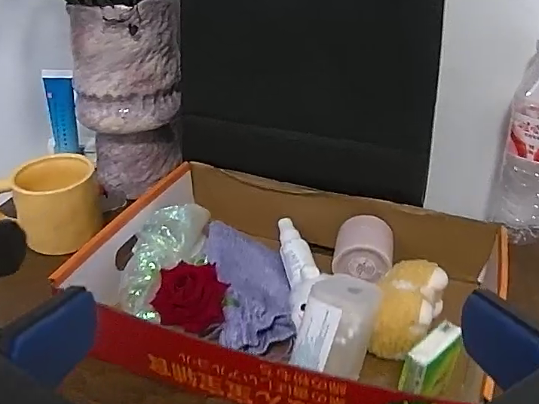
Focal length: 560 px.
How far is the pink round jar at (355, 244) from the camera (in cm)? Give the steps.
Actual span ≈ 5.5 cm
Endpoints: (336, 240), (393, 254)
Span in the image = sqrt((393 - 336)^2 + (254 - 240)^2) = 59 px
Depth = focal length * actual span / span in the image = 560 * 5.5 / 59 = 52.2 cm
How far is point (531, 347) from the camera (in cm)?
9.8
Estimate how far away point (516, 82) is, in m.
0.57
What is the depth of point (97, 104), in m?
0.61
